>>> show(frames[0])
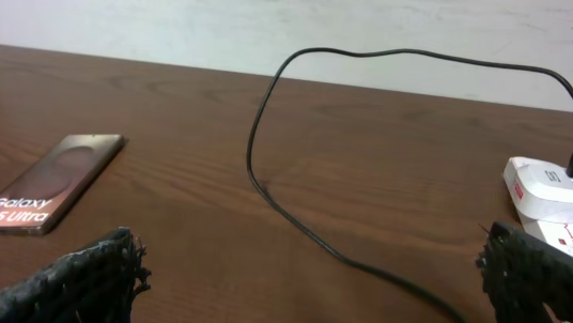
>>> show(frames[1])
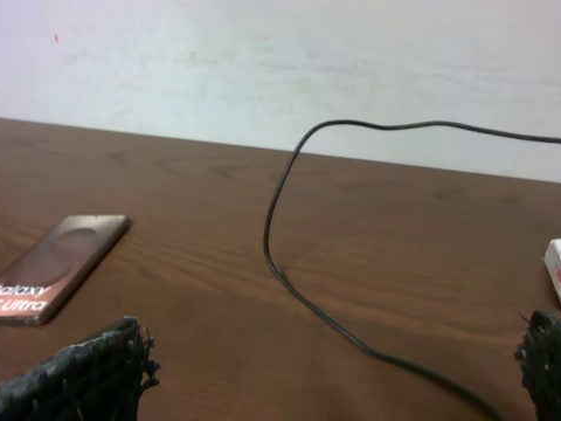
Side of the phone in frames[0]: left.
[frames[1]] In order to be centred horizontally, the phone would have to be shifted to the right.
